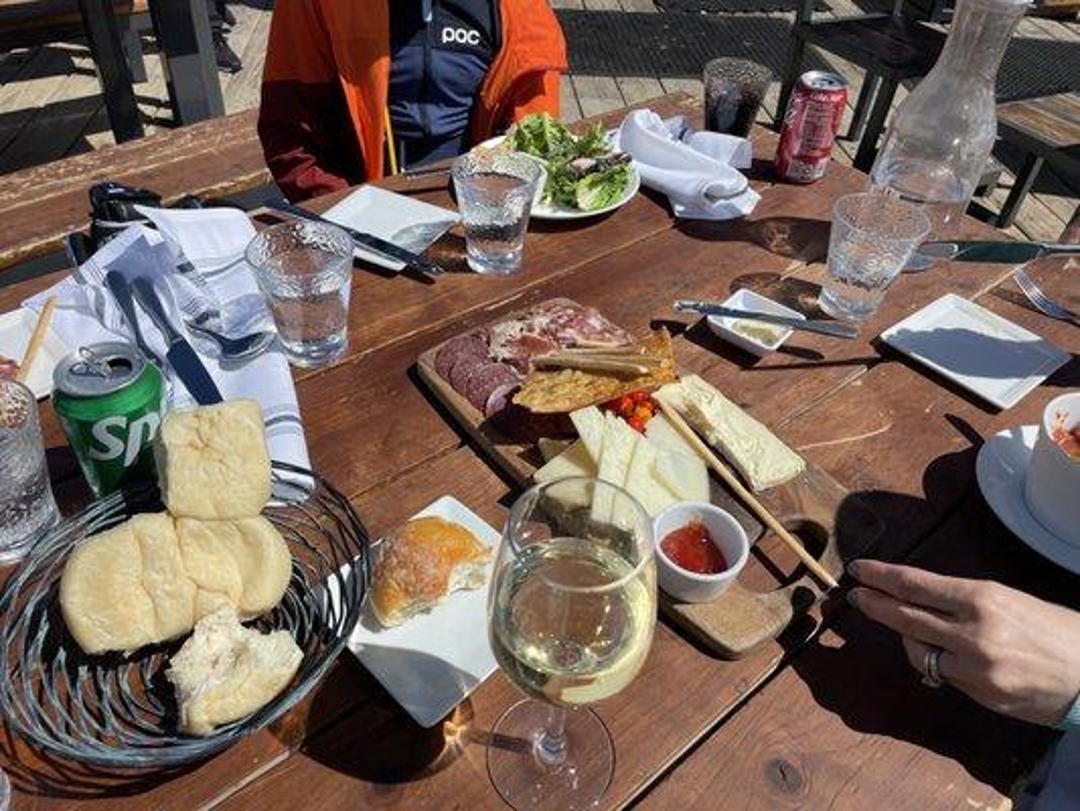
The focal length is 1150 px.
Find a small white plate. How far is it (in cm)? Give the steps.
Position in the image: (434, 639)
Edges: (408, 712), (477, 515)
Apparent size = sqrt((477 - 408)^2 + (712 - 515)^2) = 209 px
Real size ≈ 11.8 cm
Distance from the camera = focal length * real size / apparent size = 1150 * 11.8 / 209 = 64.9 cm
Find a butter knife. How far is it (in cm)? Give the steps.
Position in the image: (768, 319)
Edges: (675, 303), (858, 333)
Apparent size = sqrt((858 - 675)^2 + (333 - 303)^2) = 185 px
Real size ≈ 14.8 cm
Distance from the camera = focal length * real size / apparent size = 1150 * 14.8 / 185 = 92.0 cm
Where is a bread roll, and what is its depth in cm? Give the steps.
Position in the image: (169, 578)
Edges: (61, 603), (288, 550)
Apparent size = sqrt((288 - 61)^2 + (603 - 550)^2) = 233 px
Real size ≈ 12.7 cm
Distance from the camera = focal length * real size / apparent size = 1150 * 12.7 / 233 = 62.7 cm
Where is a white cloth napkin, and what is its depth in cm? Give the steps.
Position in the image: (189, 290)
Edges: (106, 244), (309, 461)
Apparent size = sqrt((309 - 106)^2 + (461 - 244)^2) = 297 px
Real size ≈ 22.5 cm
Distance from the camera = focal length * real size / apparent size = 1150 * 22.5 / 297 = 87.1 cm
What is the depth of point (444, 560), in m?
0.67
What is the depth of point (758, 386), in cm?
87.2
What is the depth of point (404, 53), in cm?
125.7
